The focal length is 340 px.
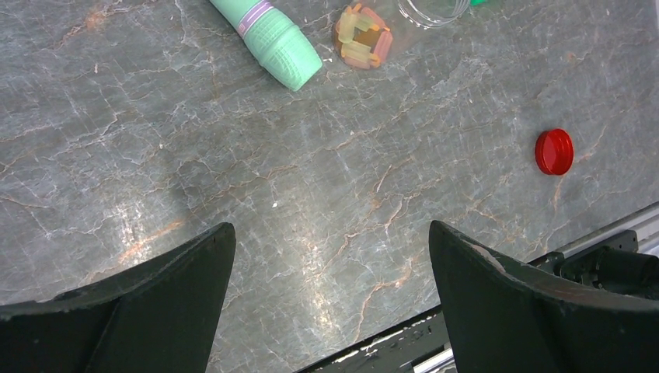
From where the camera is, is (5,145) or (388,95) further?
(388,95)

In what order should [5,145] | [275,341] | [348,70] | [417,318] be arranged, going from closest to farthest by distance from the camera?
[5,145]
[275,341]
[348,70]
[417,318]

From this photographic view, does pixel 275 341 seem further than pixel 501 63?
No

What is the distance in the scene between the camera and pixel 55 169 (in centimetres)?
24.4

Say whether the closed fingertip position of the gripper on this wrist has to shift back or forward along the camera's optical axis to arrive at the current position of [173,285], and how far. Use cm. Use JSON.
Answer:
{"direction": "back", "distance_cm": 5.7}

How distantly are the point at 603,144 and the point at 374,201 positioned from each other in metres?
0.421

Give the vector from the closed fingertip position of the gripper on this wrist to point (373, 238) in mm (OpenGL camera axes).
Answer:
(42, -34, -203)

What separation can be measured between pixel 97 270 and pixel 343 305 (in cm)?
21.6

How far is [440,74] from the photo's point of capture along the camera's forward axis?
1.268ft

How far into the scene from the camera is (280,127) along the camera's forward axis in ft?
1.023

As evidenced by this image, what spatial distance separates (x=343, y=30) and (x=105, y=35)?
198mm

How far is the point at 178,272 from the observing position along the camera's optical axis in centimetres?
9.5

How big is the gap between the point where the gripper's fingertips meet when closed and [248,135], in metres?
0.180

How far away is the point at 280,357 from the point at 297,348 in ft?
0.055

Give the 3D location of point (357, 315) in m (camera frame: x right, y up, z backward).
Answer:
(0.024, -0.132, -0.345)

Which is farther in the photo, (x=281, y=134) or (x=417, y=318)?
(x=417, y=318)

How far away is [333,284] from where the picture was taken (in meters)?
0.334

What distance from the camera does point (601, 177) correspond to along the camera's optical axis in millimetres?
516

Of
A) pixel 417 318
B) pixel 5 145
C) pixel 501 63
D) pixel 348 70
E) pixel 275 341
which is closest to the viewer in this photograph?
pixel 5 145

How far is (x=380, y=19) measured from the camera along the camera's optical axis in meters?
0.325

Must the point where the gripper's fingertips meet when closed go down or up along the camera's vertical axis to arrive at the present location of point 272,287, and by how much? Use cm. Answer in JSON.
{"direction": "down", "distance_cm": 7.3}

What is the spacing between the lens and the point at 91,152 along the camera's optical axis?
0.829 feet

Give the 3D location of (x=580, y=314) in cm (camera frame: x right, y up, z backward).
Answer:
(4.2, -2.2, -5.7)

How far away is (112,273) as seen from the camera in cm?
25.8

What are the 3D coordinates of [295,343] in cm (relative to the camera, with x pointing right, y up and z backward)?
(-3.7, -14.8, -31.9)

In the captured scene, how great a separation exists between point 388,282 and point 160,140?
10.19 inches

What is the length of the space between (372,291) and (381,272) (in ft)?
0.071
